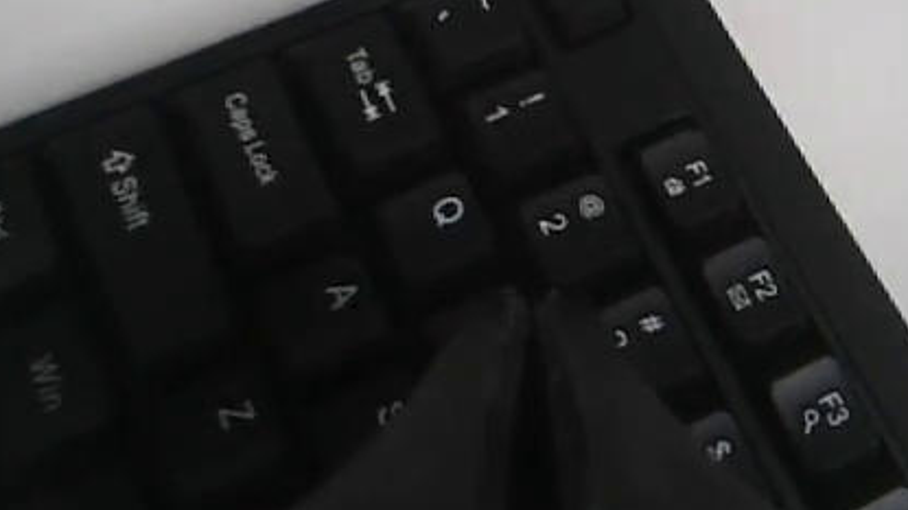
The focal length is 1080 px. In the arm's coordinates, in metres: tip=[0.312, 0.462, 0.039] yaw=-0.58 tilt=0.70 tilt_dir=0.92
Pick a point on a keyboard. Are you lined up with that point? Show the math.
Keyboard: at (134, 311)
Going straight down, the gripper lands at: (498, 454)
Offset right in the picture ≈ -0.052 m
Offset up in the picture ≈ 0.017 m
Picture right, in the arm's axes = (cos(yaw), sin(yaw)) = (cos(-0.58), sin(-0.58)) = (0.836, -0.548)
Picture up, in the arm's axes = (-sin(yaw), cos(yaw)) = (0.548, 0.836)
Move = offset right × picture right + offset up × picture up = -0.052 × (0.836, -0.548) + 0.017 × (0.548, 0.836) = (-0.034, 0.043) m
Target = tip + move = (0.312, 0.462) + (-0.034, 0.043) = (0.278, 0.505) m
Length of the move = √((-0.034)² + 0.043²) = 0.055 m
Lined up (within 0.02 m)? 0.055 ≥ 0.02, so no
